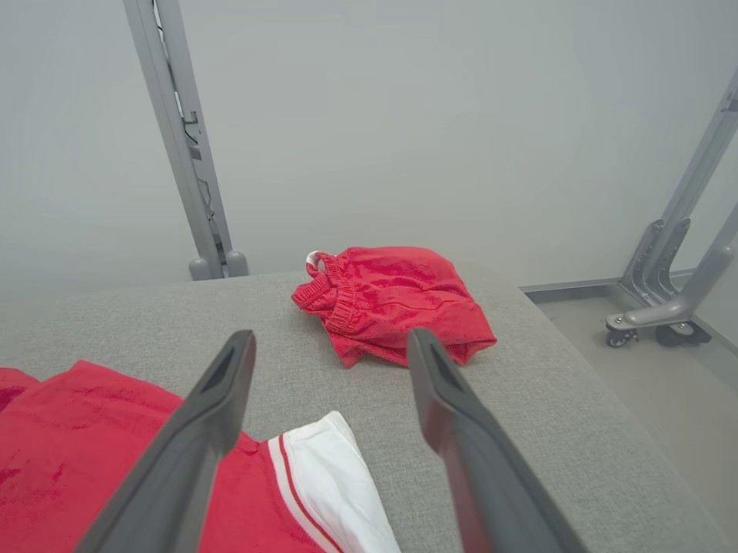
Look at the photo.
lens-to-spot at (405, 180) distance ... 74 centimeters
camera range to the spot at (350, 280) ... 37 centimeters
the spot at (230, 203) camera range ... 69 centimeters
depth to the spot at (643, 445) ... 30 centimeters
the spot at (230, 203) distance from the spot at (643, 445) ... 66 centimeters
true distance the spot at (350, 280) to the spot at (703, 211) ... 99 centimeters
